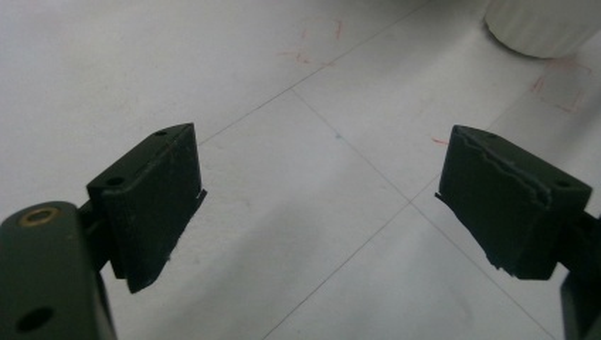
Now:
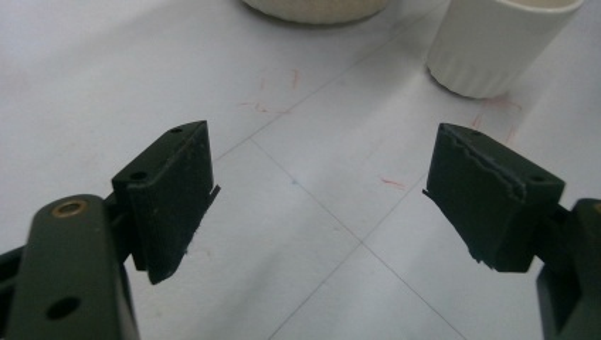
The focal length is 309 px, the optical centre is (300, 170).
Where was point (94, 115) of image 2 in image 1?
[127, 58]
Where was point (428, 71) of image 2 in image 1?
[486, 27]
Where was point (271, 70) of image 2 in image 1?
[313, 19]
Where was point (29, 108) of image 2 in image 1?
[60, 48]
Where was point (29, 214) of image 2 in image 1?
[64, 154]
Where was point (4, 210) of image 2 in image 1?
[40, 149]
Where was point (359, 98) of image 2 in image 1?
[408, 53]
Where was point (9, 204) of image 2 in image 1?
[44, 143]
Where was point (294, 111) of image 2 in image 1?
[337, 63]
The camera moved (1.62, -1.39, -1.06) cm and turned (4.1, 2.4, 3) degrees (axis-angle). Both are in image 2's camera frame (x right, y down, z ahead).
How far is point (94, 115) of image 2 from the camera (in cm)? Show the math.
Same point in image 1: (127, 58)
Lens distortion: small
Corrected for the turn = (127, 58) rotated by (-4.1, -2.4, -3) degrees = (109, 89)
Disparity in y = 89 - 115 = -26 px
Pixels from centre = 89 - 170 = -81 px
Depth = (focal length * move down - pixels from centre * move ahead) / disparity = (309 * (-1.39) - (-81) * (-1.06)) / (-26) = (-429.51 - 85.86) / (-26) = -515.37 / (-26) = 19.8 cm
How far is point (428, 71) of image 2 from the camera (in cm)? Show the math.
Same point in image 1: (486, 27)
Lens distortion: small
Corrected for the turn = (486, 27) rotated by (-4.1, -2.4, -3) degrees = (457, 47)
Disparity in x = 457 - 428 = 29 px
Pixels from centre = 457 - 300 = 157 px
Depth = (focal length * move right - pixels from centre * move ahead) / disparity = (309 * 1.62 - 157 * (-1.06)) / 29 = (500.58 - (-166.42)) / 29 = 667 / 29 = 23.0 cm
